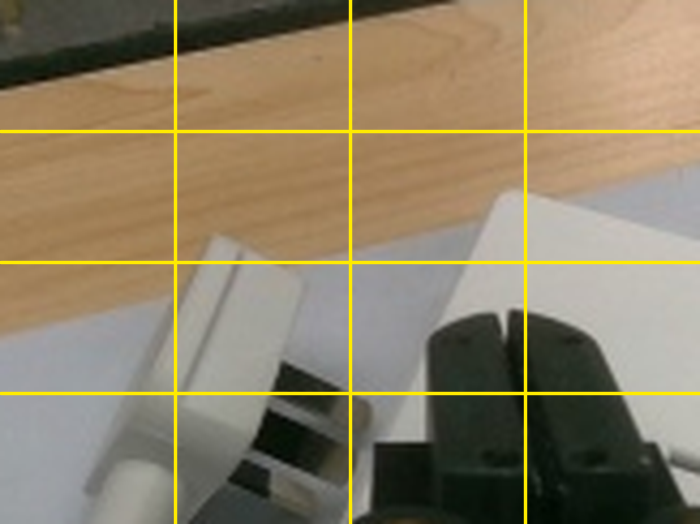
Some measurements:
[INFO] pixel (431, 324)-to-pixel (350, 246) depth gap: 43 millimeters
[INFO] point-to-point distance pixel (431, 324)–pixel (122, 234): 84 millimeters
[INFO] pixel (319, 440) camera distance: 138 millimeters
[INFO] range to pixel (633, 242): 153 millimeters
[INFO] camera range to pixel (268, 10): 1311 millimeters
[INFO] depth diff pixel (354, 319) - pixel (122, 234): -46 millimeters
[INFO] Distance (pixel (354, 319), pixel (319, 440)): 40 millimeters
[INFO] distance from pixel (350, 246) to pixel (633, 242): 80 millimeters
